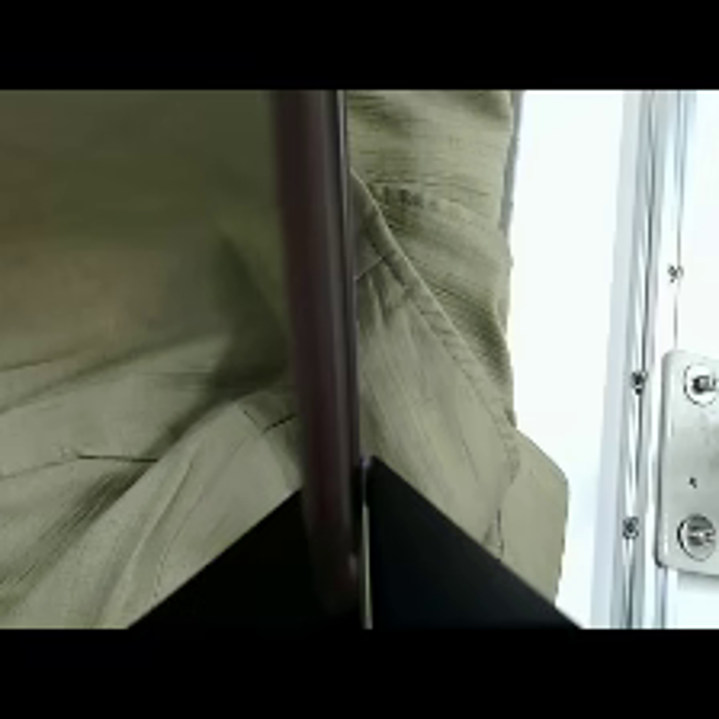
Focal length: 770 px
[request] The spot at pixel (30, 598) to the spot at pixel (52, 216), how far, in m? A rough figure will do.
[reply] 0.12
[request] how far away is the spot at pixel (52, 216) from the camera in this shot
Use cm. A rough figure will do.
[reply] 26
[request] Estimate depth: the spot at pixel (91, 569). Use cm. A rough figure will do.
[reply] 22
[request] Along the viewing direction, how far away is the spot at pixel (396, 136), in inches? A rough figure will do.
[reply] 13
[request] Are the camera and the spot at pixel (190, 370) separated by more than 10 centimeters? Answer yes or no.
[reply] yes
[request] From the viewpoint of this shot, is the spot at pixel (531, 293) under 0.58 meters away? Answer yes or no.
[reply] yes
